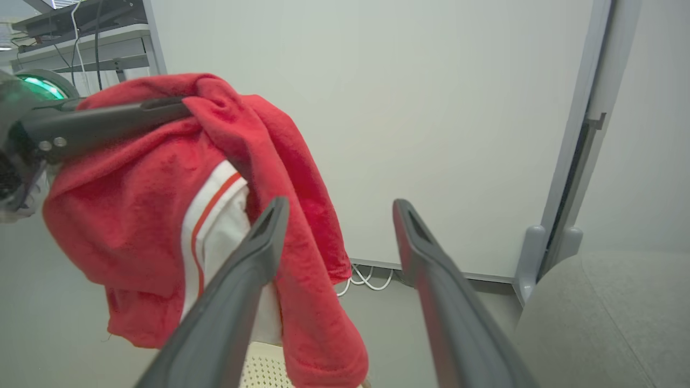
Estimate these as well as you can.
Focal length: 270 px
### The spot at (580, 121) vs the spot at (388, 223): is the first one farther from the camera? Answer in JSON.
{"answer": false}

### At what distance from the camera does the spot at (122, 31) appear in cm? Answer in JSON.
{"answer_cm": 74}

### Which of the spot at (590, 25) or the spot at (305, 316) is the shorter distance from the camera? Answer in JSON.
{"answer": "spot at (305, 316)"}

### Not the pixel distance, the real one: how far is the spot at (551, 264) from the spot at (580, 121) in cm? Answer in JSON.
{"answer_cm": 36}

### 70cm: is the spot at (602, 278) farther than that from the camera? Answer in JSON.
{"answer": false}

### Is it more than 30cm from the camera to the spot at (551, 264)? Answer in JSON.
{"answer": true}

